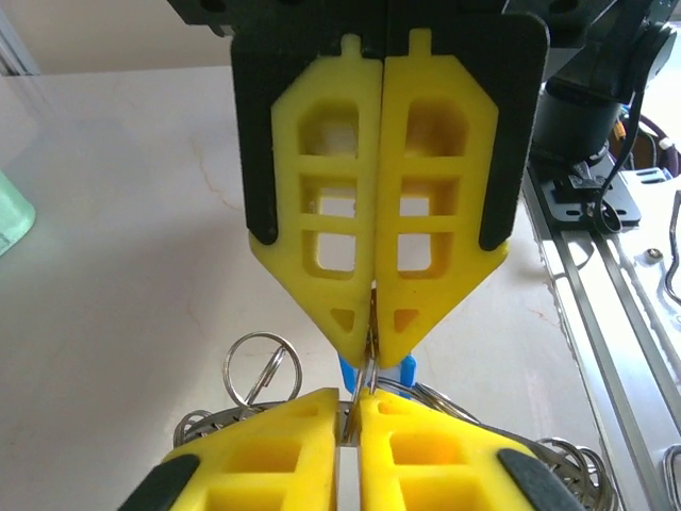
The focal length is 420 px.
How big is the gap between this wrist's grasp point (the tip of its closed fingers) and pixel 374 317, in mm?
23

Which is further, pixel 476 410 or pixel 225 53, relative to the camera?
pixel 225 53

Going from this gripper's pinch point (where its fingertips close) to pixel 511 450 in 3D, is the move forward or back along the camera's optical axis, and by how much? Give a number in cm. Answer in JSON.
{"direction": "back", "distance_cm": 2.9}

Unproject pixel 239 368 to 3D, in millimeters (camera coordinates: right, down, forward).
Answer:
(-67, 75, 275)

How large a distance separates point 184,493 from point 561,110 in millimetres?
377

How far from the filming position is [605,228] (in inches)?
12.65

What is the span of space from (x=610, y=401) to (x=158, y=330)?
0.971ft

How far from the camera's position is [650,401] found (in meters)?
0.24

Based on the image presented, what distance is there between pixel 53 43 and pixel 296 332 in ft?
2.28

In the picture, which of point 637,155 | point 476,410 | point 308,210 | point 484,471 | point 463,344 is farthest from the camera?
point 637,155

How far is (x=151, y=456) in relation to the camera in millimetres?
242

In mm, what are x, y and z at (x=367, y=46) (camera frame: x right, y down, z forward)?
(4, -34, 68)

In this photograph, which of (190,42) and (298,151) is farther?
(190,42)

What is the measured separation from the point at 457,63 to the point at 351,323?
53 mm

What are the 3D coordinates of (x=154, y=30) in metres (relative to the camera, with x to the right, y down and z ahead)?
(-0.286, -0.345, 0.637)

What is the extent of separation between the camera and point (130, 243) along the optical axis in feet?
1.19

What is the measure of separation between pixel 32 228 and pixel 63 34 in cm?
44.7

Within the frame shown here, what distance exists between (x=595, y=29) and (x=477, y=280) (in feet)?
0.95

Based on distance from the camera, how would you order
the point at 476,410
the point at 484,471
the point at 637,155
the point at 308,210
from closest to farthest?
the point at 484,471 → the point at 308,210 → the point at 476,410 → the point at 637,155

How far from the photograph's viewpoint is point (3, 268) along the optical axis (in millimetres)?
353

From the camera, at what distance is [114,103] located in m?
0.53

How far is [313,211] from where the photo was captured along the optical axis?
3.21 inches

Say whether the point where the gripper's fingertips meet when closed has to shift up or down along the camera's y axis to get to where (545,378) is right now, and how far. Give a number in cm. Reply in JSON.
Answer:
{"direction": "down", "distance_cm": 4.0}

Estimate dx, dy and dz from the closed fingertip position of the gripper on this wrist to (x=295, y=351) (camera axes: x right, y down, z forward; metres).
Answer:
(-0.032, 0.029, 0.182)

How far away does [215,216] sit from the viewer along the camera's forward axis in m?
0.38

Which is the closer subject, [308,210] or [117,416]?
[308,210]

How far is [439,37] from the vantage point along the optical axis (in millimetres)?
66
